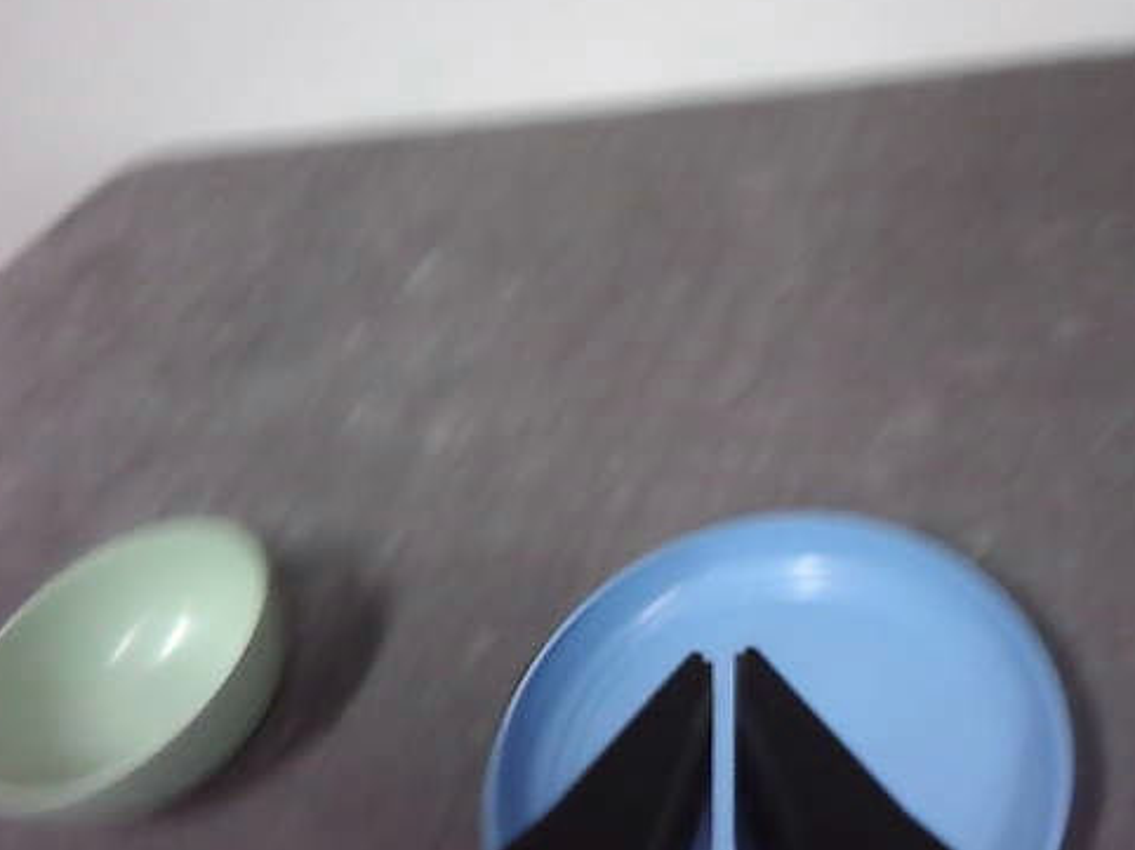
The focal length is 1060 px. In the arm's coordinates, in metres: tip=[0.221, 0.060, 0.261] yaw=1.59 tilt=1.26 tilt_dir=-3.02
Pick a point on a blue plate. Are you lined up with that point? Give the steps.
Blue plate: pixel (863, 648)
Where the gripper would land if it went straight down: below the picture
Error right in the picture ~ -0.013 m
Error up in the picture ~ 0.178 m
Picture right, in the arm's axes = (cos(yaw), sin(yaw)) = (cos(1.59), sin(1.59)) = (-0.019, 1.000)
Picture up, in the arm's axes = (-sin(yaw), cos(yaw)) = (-1.000, -0.019)
Move = error right * picture right + error up * picture up = -0.013 * (-0.019, 1.000) + 0.178 * (-1.000, -0.019) = (-0.178, -0.016) m
Goal = tip + move = (0.221, 0.060) + (-0.178, -0.016) = (0.043, 0.044) m
Distance to move = sqrt((-0.178)**2 + (-0.016)**2) = 0.179 m
Lined up (within 0.02 m)? 0.179 >= 0.02, so no
